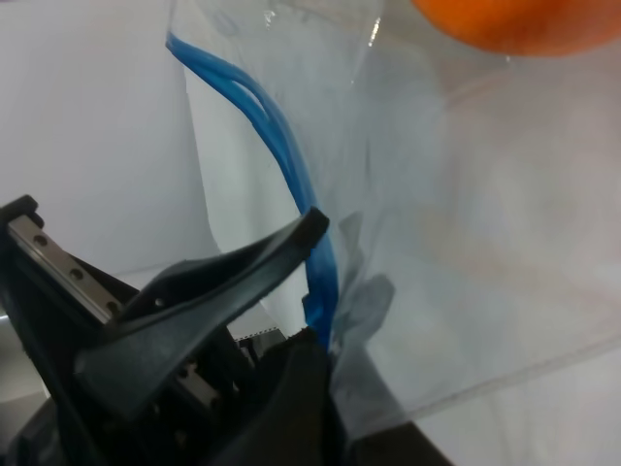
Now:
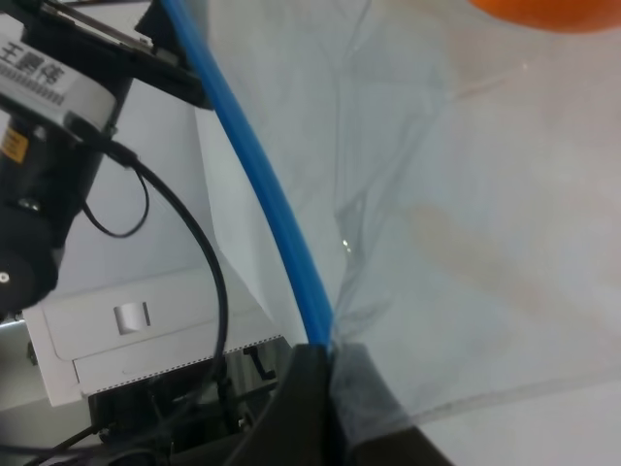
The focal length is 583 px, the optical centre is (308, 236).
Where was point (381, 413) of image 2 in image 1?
on the gripper
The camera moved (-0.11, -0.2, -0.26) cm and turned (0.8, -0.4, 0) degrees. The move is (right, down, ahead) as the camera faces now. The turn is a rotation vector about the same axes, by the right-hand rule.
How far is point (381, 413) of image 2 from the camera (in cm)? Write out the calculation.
Match in image 1: it moves with the camera, so can't triangulate
Depth by eye: about 9.0 cm
